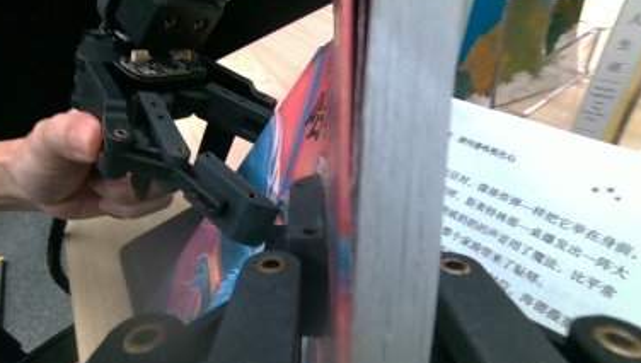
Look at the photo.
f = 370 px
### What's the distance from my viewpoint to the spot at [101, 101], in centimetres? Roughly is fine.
16 cm

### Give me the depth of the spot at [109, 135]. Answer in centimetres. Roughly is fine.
15 cm

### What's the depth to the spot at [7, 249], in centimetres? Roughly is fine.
135 cm

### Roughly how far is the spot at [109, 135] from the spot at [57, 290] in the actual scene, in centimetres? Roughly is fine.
131 cm

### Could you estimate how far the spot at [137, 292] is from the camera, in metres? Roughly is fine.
0.22 m

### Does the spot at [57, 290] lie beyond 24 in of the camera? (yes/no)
yes

